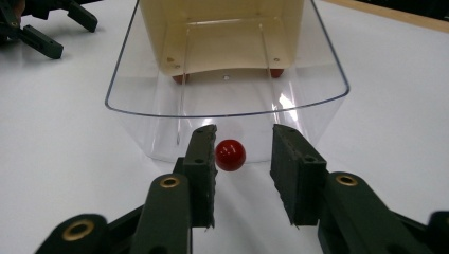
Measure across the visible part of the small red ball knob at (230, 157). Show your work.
Real span ≈ 1.6 cm
Edges: (230, 139), (230, 170)
Apparent span = 170 - 139 = 31 px
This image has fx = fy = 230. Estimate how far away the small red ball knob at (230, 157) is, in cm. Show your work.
Depth = focal length * real span / apparent span = 230 * 1.6 / 31 = 11.9 cm
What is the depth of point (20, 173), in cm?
16.3
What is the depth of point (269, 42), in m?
0.235
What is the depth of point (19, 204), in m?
0.145
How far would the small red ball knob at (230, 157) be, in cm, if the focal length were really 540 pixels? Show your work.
Depth = focal length * real span / apparent span = 540 * 1.6 / 31 = 27.9 cm
